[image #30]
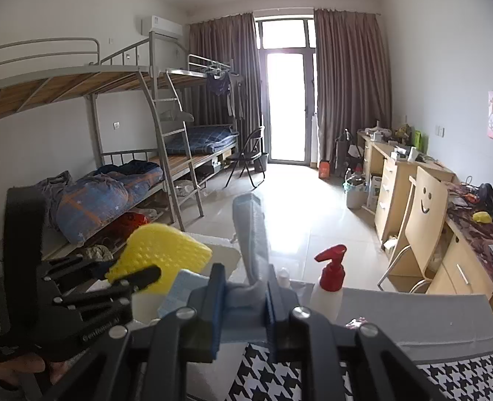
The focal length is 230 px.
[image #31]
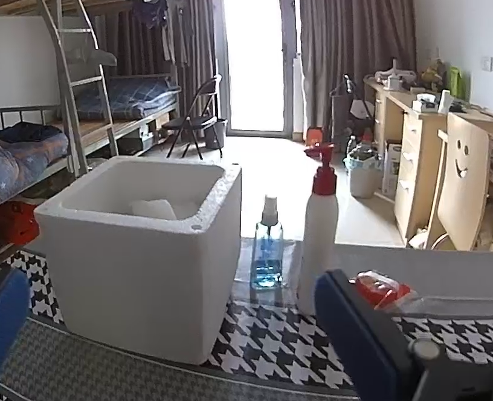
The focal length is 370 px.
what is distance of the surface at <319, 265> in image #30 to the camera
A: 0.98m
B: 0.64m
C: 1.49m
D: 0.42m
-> C: 1.49m
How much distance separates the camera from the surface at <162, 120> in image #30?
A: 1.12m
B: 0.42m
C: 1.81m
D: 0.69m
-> C: 1.81m
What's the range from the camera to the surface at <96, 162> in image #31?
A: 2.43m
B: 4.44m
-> A: 2.43m
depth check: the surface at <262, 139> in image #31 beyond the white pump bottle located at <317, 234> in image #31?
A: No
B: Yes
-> B: Yes
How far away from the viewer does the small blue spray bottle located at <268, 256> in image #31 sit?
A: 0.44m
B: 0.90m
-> A: 0.44m
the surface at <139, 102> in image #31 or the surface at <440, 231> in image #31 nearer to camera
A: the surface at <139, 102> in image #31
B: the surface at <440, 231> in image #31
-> B: the surface at <440, 231> in image #31
